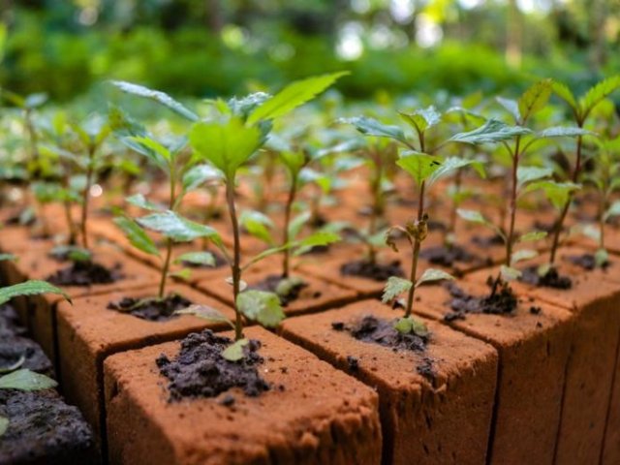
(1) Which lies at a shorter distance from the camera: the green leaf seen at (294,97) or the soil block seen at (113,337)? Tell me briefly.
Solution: Should be the green leaf.
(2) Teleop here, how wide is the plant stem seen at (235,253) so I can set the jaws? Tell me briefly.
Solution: 0.2 cm or so.
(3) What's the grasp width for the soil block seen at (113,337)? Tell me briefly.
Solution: Just about 7.1 cm.
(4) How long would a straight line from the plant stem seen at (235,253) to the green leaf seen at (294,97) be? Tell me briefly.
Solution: About 6.4 cm, straight-line.
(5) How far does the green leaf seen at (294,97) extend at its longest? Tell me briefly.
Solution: Around 4.0 cm long.
